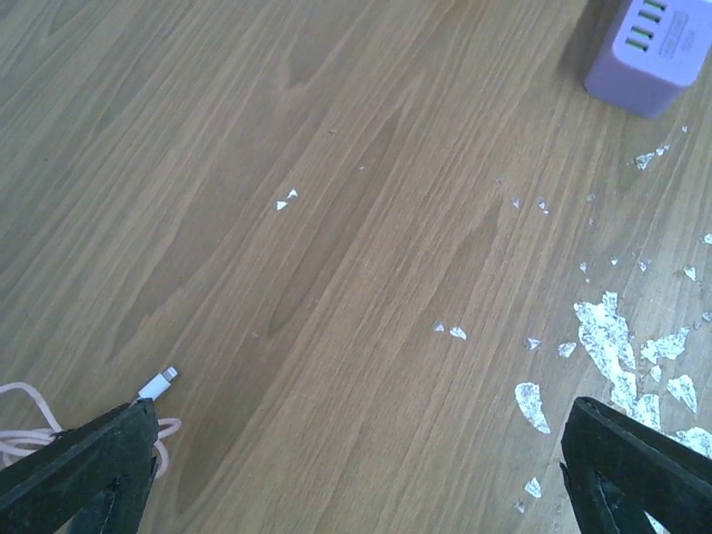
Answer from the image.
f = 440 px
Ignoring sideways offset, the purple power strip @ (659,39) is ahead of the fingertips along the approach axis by 20.6cm.
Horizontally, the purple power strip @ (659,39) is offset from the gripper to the right.
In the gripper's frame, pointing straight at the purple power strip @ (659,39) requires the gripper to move up.
